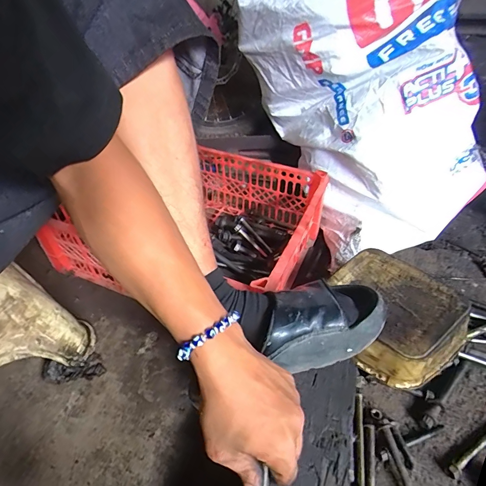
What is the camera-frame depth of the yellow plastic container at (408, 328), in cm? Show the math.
Opposite edges: (328, 279), (454, 359)
Real size parallel to the image plane ≈ 22.5 cm
Size in pixels = sqrt((454 - 328)^2 + (359 - 279)^2) = 149 px
Focal length ≈ 350 px
Depth = focal length * real size / size in pixels = 350 * 22.5 / 149 = 52.9 cm
